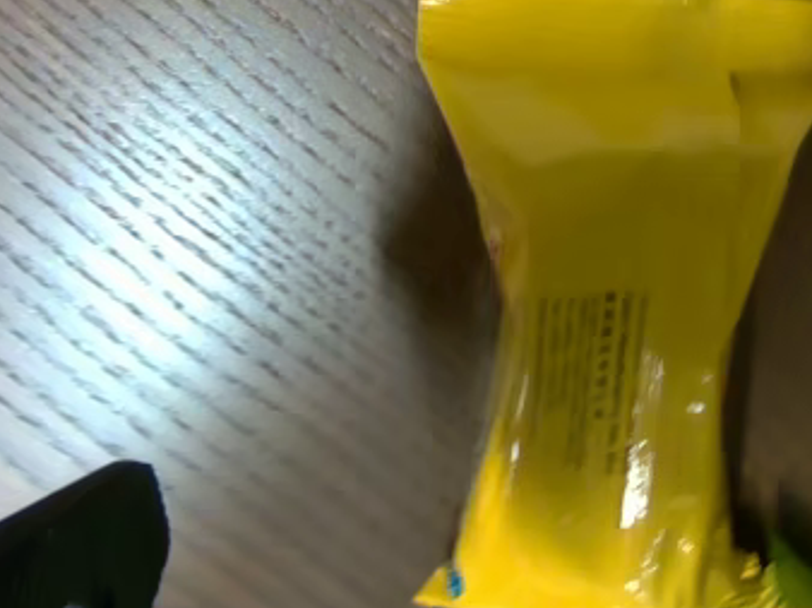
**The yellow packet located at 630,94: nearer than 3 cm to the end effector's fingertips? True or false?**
False

